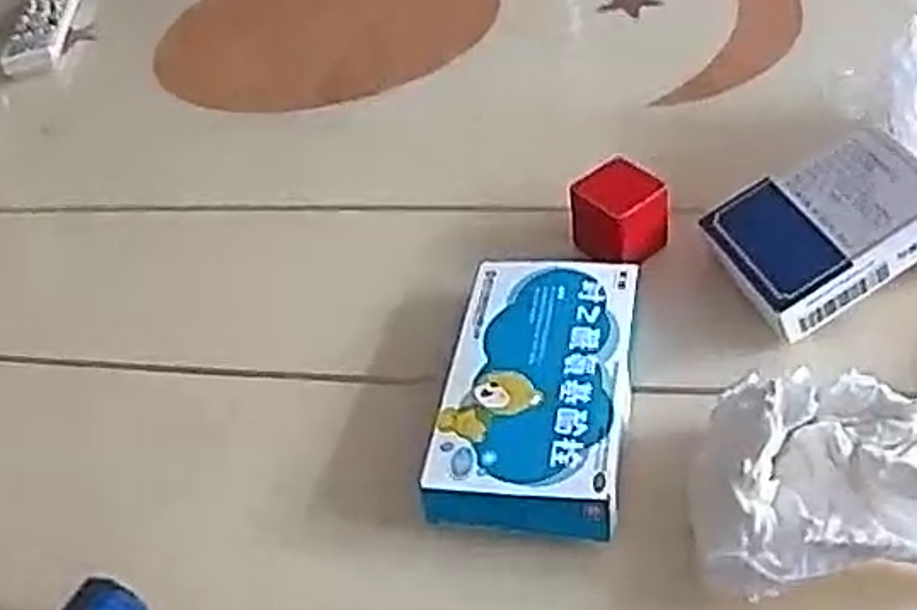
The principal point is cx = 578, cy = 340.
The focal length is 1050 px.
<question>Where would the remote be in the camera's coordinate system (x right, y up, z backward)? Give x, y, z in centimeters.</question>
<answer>(-34.7, 18.0, -60.2)</answer>
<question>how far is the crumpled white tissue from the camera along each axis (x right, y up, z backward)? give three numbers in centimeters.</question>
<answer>(7.5, -5.5, -30.7)</answer>
